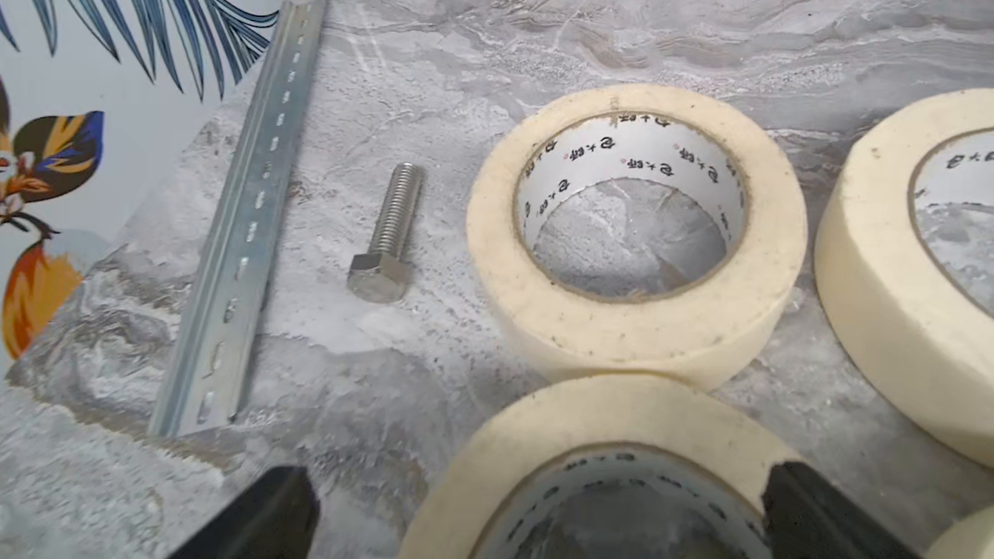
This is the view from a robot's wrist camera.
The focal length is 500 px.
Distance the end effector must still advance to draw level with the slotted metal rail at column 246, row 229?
0.152 metres
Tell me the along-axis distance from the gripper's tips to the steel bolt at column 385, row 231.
0.123 metres
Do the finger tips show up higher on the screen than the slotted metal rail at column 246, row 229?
no
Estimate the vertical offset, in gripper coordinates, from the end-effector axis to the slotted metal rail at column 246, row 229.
0.028 metres down
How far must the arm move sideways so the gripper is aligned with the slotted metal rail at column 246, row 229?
0.143 metres left
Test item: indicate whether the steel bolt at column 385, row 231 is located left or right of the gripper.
left
